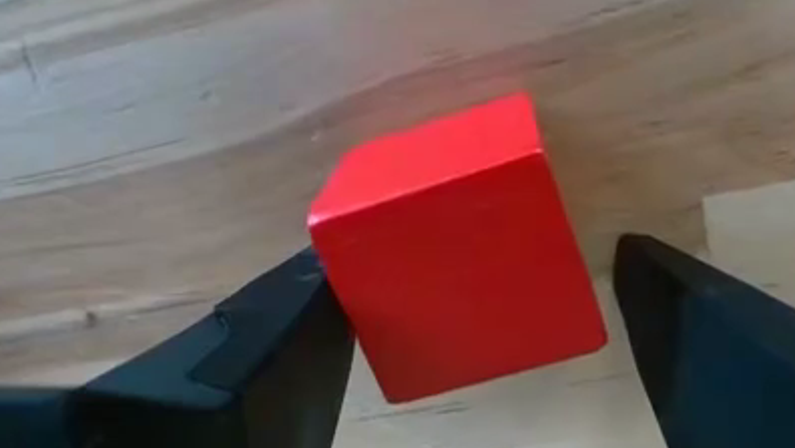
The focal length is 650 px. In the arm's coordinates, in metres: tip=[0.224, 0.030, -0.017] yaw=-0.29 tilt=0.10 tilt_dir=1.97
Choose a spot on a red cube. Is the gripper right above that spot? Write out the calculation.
Red cube: at (458, 246)
Spot straight below the gripper: (504, 264)
Gap right in the image ~ -0.006 m
Gap up in the image ~ 0.014 m
Image right, in the arm's axes = (cos(yaw), sin(yaw)) = (cos(-0.29), sin(-0.29)) = (0.958, -0.286)
Image up, in the arm's axes = (-sin(yaw), cos(yaw)) = (0.286, 0.958)
Move = gap right * image right + gap up * image up = -0.006 * (0.958, -0.286) + 0.014 * (0.286, 0.958) = (-0.002, 0.015) m
Goal = tip + move = (0.224, 0.030) + (-0.002, 0.015) = (0.222, 0.045) m
Distance to move = sqrt((-0.002)**2 + 0.015**2) = 0.015 m
Lined up (within 0.02 m)? 0.015 < 0.02, so yes
